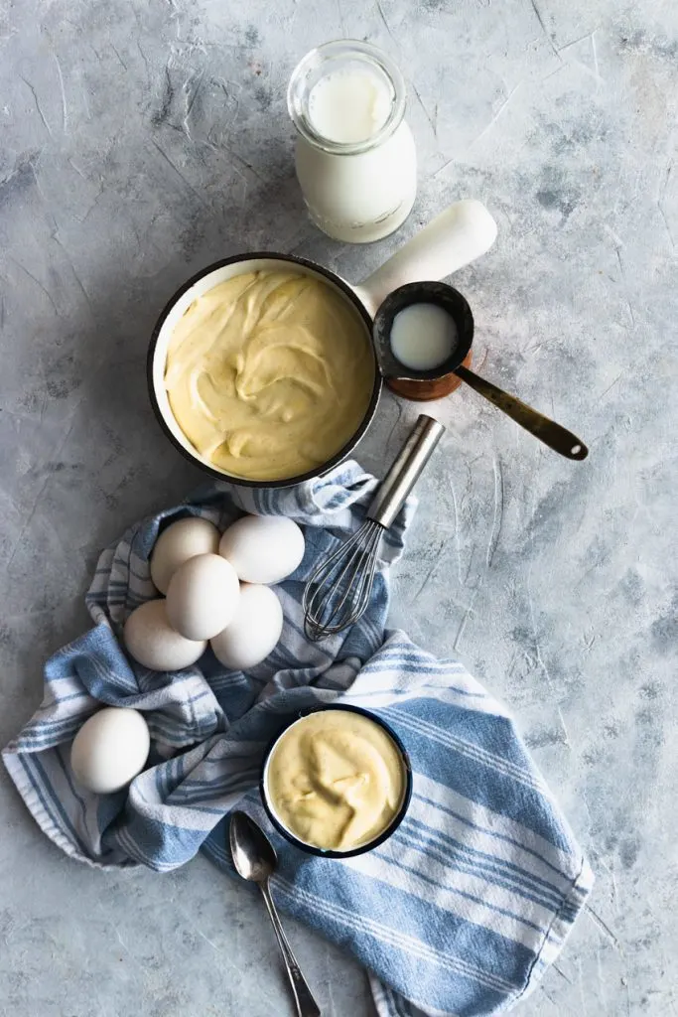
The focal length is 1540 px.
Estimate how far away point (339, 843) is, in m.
0.91
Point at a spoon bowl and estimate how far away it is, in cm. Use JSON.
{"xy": [251, 849], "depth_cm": 97.0}
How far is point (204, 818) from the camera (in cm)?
95.4
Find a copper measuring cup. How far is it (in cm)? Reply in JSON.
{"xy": [458, 366], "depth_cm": 92.8}
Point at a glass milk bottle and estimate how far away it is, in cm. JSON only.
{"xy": [352, 141], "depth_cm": 90.5}
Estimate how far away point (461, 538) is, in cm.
99.5
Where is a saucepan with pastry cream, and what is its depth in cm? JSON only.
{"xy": [288, 355], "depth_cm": 93.6}
